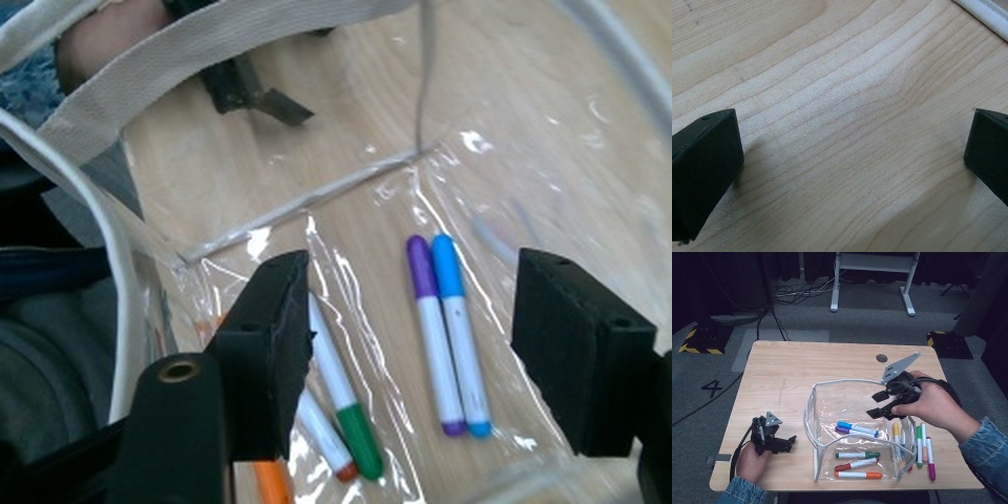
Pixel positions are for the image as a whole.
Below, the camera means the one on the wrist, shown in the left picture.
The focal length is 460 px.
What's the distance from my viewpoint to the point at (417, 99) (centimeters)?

37.2 cm.

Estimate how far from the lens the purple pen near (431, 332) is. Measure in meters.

0.295 m.

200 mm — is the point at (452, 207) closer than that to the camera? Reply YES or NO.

NO.

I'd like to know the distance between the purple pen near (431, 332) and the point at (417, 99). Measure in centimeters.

19.5 cm.

